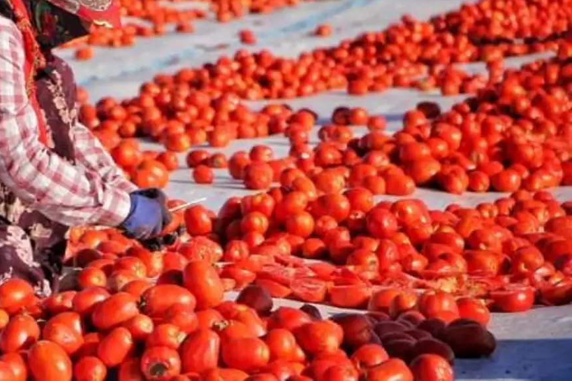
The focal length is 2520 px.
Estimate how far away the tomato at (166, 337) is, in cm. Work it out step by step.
Edges: (148, 335), (185, 336)
Actual span ≈ 8.7 cm
Span in pixels = sqrt((185 - 148)^2 + (336 - 335)^2) = 37 px
Depth = focal length * actual span / span in pixels = 2520 * 8.7 / 37 = 592.5 cm
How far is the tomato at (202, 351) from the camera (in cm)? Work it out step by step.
Edges: (200, 328), (200, 373)
Actual span ≈ 10.4 cm
Span in pixels = 373 - 328 = 45 px
Depth = focal length * actual span / span in pixels = 2520 * 10.4 / 45 = 582.4 cm
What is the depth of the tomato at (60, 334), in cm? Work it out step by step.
Edges: (69, 311), (69, 354)
Actual span ≈ 10.4 cm
Span in pixels = 354 - 311 = 43 px
Depth = focal length * actual span / span in pixels = 2520 * 10.4 / 43 = 609.5 cm
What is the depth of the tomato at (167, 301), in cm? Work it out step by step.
Edges: (140, 307), (194, 296)
Actual span ≈ 13.8 cm
Span in pixels = sqrt((194 - 140)^2 + (307 - 296)^2) = 55 px
Depth = focal length * actual span / span in pixels = 2520 * 13.8 / 55 = 632.3 cm
